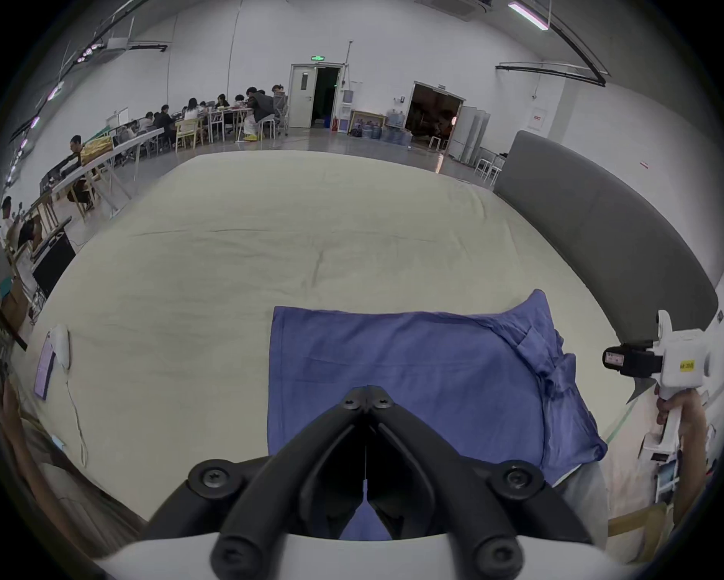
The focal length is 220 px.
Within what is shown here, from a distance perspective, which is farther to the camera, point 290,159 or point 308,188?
point 290,159

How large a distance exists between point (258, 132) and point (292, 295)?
4.75m

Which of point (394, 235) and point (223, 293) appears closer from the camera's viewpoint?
point (223, 293)

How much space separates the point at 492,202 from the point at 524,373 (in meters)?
1.04

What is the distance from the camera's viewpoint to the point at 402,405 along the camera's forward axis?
25.0cm

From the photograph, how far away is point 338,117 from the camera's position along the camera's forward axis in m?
4.91

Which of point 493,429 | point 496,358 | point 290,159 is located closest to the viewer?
point 493,429

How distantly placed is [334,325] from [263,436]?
7.18 inches

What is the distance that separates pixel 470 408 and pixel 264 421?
0.27 metres

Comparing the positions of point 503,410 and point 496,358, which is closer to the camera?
point 503,410

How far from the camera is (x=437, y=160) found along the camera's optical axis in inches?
182.61

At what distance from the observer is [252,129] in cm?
318.6

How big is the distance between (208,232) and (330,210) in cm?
32.2

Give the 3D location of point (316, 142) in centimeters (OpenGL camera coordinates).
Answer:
(-94.5, 308.6, -385.4)

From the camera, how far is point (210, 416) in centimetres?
19.3

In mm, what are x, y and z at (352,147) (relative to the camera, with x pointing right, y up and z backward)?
(-199, 2990, -3957)

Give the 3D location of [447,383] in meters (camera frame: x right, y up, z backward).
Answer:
(0.123, -0.134, -0.279)

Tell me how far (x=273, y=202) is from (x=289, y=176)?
0.806 ft

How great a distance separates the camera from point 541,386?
280 mm

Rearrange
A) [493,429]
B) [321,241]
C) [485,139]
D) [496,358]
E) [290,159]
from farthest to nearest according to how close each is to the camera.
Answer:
[485,139], [290,159], [321,241], [496,358], [493,429]

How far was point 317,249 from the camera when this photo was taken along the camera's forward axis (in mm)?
440

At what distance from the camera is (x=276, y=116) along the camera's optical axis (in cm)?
339.9

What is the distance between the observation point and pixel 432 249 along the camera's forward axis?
1.694 feet
